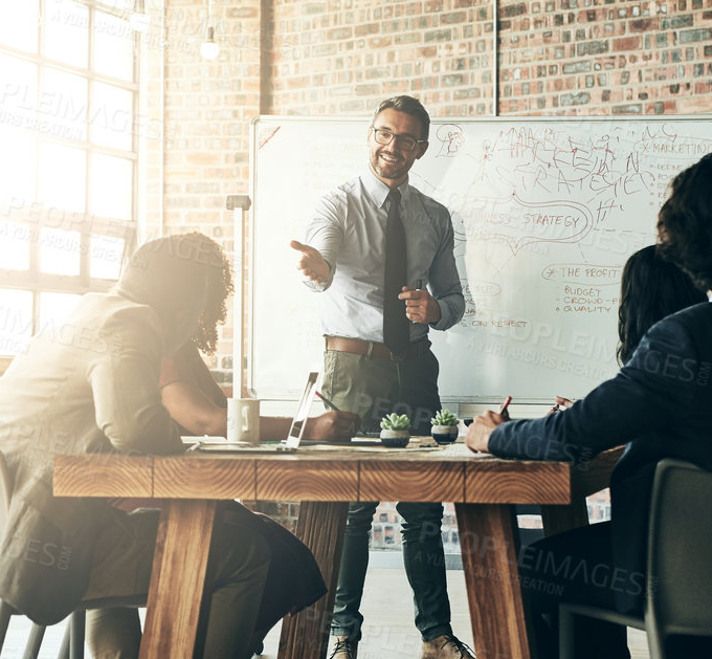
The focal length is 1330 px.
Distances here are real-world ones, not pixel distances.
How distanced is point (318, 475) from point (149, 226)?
553 centimetres

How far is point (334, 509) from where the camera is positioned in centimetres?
341

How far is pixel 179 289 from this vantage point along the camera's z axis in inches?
117

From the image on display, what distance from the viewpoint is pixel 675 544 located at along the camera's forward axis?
2.44 metres

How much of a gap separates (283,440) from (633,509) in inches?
36.2

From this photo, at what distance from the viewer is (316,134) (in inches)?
241

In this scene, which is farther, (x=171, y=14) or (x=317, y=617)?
(x=171, y=14)

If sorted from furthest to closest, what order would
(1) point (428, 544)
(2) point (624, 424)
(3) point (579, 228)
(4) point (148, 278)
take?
(3) point (579, 228)
(1) point (428, 544)
(4) point (148, 278)
(2) point (624, 424)

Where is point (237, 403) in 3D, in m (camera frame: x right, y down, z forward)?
(-0.26, 0.16, 2.88)

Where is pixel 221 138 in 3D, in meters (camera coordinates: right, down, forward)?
(-0.77, -1.09, 7.68)

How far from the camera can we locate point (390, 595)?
5822 mm

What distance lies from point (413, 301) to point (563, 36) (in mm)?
3310

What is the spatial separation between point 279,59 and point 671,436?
5.53 m

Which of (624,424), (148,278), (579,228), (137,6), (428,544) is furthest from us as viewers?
(137,6)

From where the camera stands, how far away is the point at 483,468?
244cm

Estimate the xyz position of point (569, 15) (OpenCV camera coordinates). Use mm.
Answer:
(1098, -1616, 6847)

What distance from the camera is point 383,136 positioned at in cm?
410

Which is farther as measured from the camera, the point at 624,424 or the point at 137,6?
the point at 137,6

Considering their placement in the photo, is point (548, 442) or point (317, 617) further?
point (317, 617)

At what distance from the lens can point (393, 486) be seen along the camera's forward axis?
2.45 meters

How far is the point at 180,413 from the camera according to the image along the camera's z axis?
3005 millimetres

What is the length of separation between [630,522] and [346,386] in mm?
1694

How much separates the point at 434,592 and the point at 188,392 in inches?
52.7
